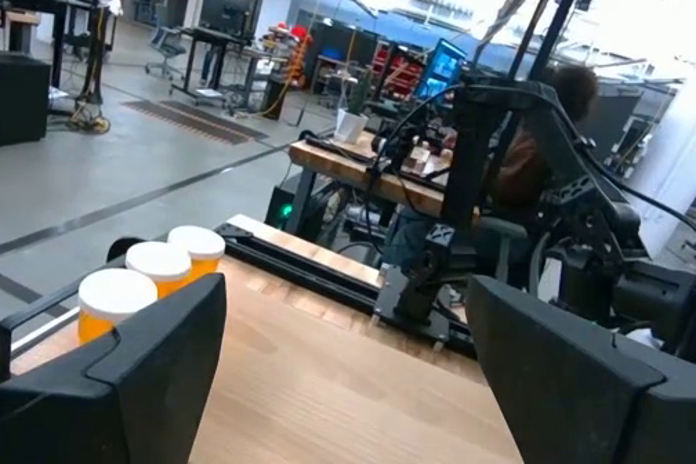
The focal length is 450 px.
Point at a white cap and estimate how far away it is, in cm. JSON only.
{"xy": [116, 290], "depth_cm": 27.1}
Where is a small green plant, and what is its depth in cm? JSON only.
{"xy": [359, 100], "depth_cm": 197.9}
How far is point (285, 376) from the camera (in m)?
0.335
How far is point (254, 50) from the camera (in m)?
5.426
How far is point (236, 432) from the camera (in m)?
0.277
